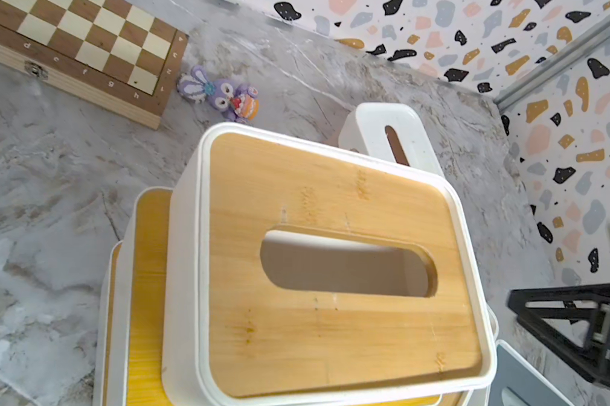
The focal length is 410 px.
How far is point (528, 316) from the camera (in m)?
0.33
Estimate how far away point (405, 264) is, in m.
0.23
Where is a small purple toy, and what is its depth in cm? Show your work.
Location: (237, 102)
Edge pixels: (179, 79), (258, 110)
Apparent span = √((258 − 179)² + (110 − 79)²) = 85 px
Actual span ≈ 9.5 cm
Distance from the camera = focal length × actual span ÷ apparent span = 410 × 9.5 ÷ 85 = 45.8 cm
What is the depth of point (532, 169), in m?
0.90
